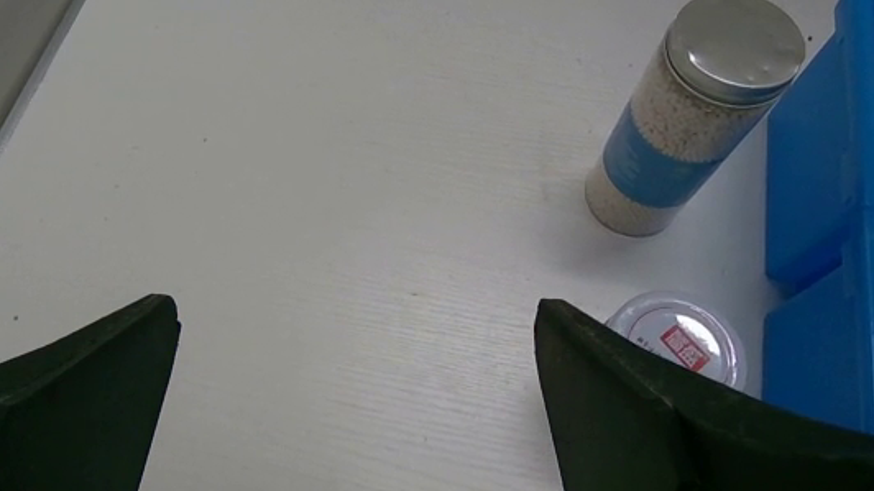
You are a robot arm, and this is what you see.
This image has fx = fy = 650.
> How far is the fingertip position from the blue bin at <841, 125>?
Straight-line range from the fingertips to the blue bin at <841, 125>: 12.6 inches.
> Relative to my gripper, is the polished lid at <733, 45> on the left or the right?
To grasp the polished lid at <733, 45>, the jaws have to slide right.
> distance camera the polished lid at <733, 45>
Relative to the camera, the polished lid at <733, 45> sits at a depth of 11.2 inches.
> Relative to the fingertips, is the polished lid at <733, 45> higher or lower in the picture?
In the picture, the polished lid at <733, 45> appears higher than the fingertips.
